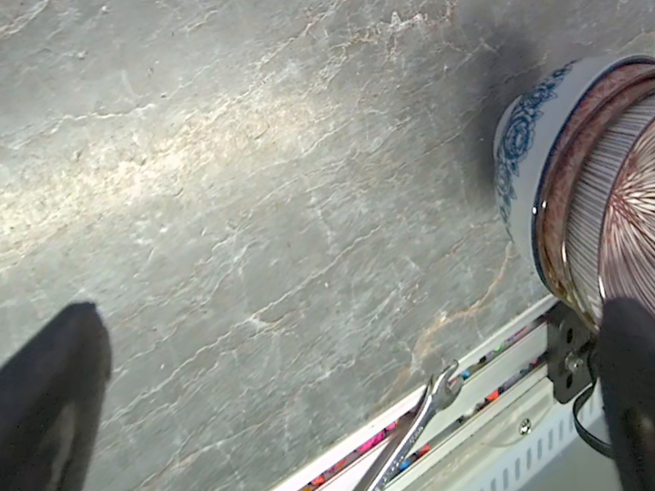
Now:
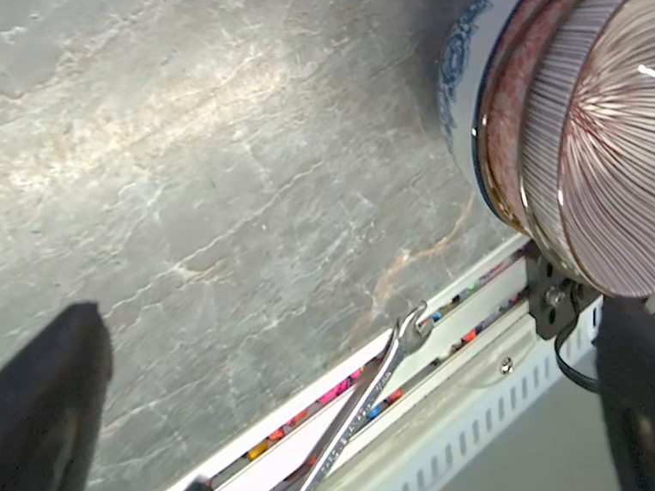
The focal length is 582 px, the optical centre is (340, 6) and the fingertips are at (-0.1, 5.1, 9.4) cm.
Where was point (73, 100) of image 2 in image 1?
[185, 167]
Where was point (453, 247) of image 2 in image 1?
[485, 310]
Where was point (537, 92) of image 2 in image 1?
[584, 180]
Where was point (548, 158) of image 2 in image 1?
[591, 238]
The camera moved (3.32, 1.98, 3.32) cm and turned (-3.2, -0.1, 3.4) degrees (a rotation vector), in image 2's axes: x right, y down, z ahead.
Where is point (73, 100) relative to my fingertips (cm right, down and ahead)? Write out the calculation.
In image 1: (185, 167)
Lens distortion: small
Corrected for the turn = (185, 167) rotated by (3.2, 0.1, -3.4) degrees = (197, 141)
Parallax in x = 197 - 73 = 124 px
Pixels from centre = 197 - 340 = -143 px
Depth = (focal length * move right - pixels from centre * move ahead) / parallax = (582 * 3.32 - (-143) * 3.32) / 124 = (1932.24 - (-474.76)) / 124 = 2407 / 124 = 19.4 cm
Right of the camera ~ -8.9 cm
Down from the camera ~ 2.9 cm
Offset = (right, down, depth) - fingertips = (-8.9, 2.9, 19.4) - (-0.1, 5.1, 9.4) = (-8.8, -2.2, 10.0) cm
Between the fingers? no
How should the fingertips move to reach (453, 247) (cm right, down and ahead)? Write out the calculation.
In image 1: (485, 310)
Lens distortion: small
Corrected for the turn = (485, 310) rotated by (3.2, 0.1, -3.4) degrees = (499, 261)
Parallax in x = 499 - 453 = 46 px
Pixels from centre = 499 - 340 = 159 px
Depth = (focal length * move right - pixels from centre * move ahead) / parallax = (582 * 3.32 - 159 * 3.32) / 46 = (1932.24 - 527.88) / 46 = 1404.36 / 46 = 30.5 cm
Right of the camera ~ 5.9 cm
Down from the camera ~ 11.8 cm
Offset = (right, down, depth) - fingertips = (5.9, 11.8, 30.5) - (-0.1, 5.1, 9.4) = (6.0, 6.7, 21.1) cm
Between the fingers? no
